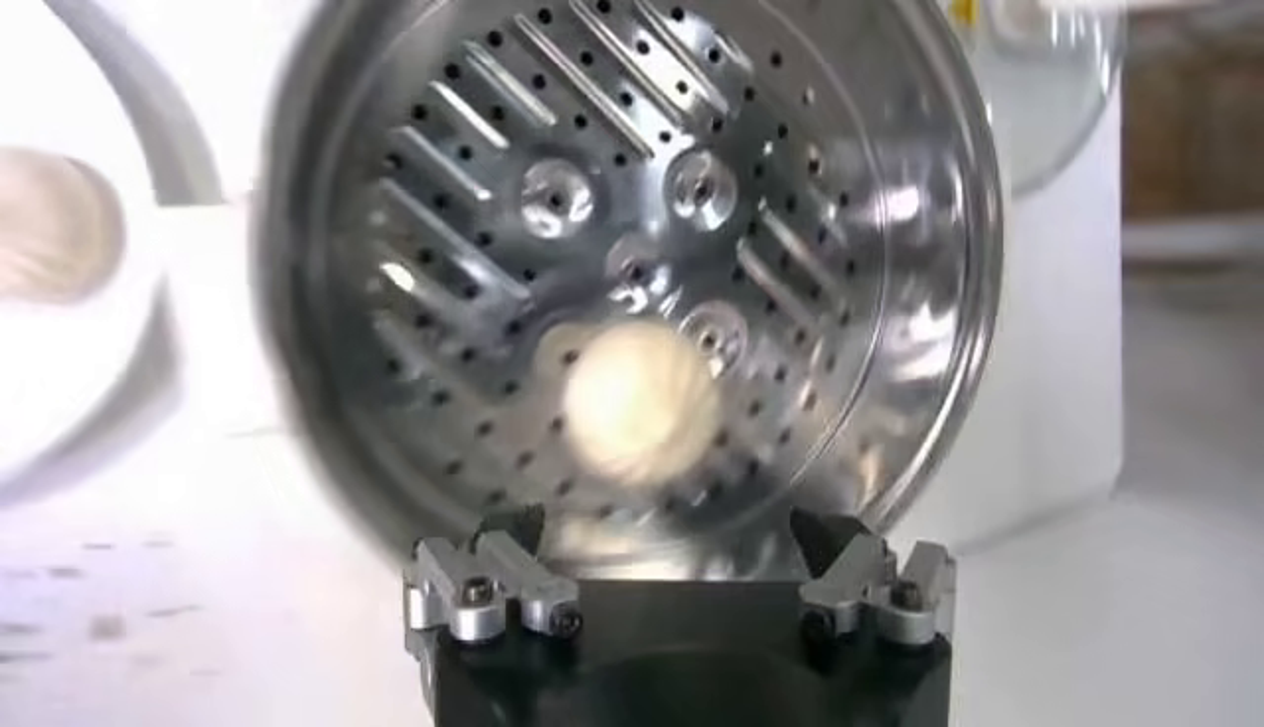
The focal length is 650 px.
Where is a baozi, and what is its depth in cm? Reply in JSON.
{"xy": [636, 402], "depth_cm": 28.6}
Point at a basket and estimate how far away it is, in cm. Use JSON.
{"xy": [869, 200], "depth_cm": 34.3}
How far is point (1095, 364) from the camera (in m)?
0.63
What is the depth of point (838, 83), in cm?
32.7
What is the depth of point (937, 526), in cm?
59.6
